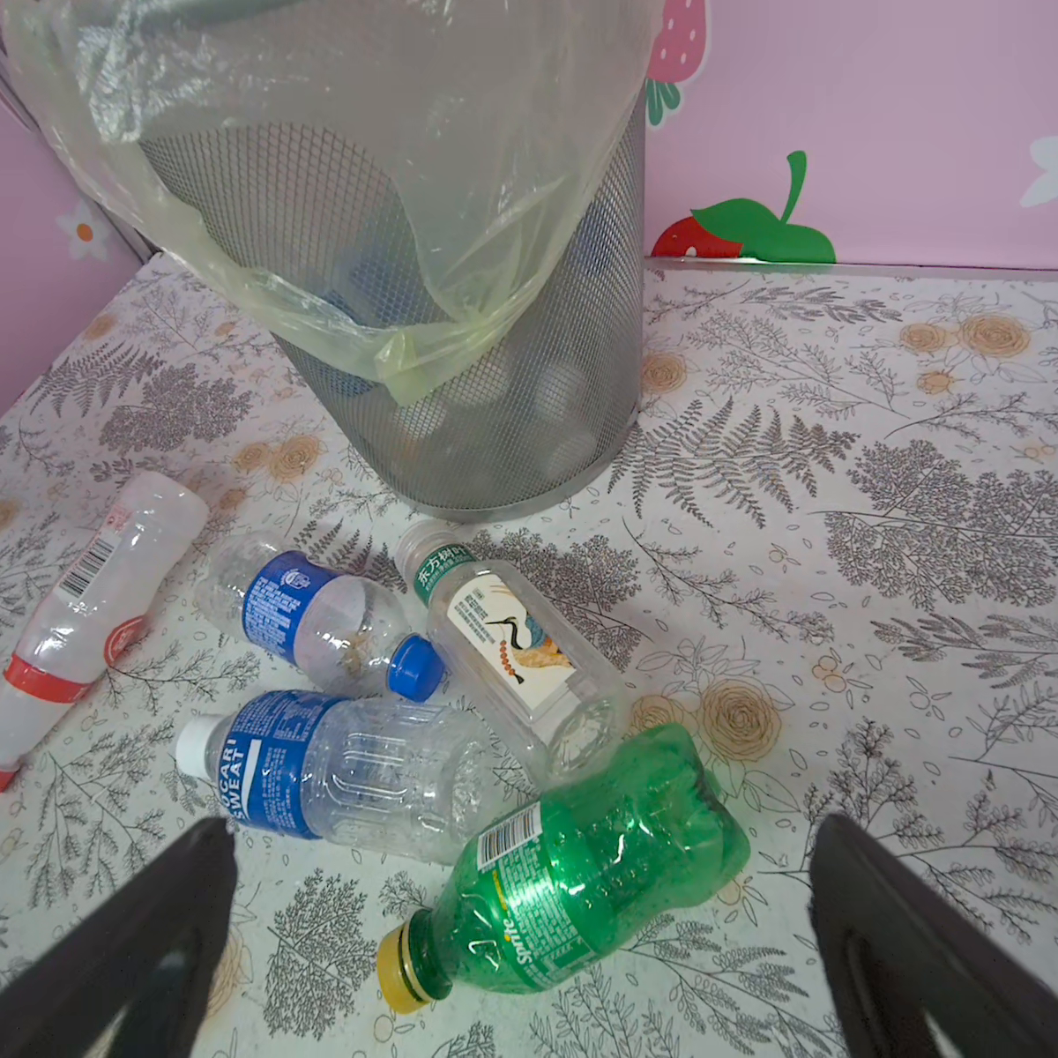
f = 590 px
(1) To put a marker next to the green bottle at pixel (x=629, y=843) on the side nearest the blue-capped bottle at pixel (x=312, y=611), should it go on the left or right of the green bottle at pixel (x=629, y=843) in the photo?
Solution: Left.
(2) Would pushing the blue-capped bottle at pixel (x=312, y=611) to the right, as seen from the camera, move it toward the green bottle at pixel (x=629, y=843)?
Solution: Yes.
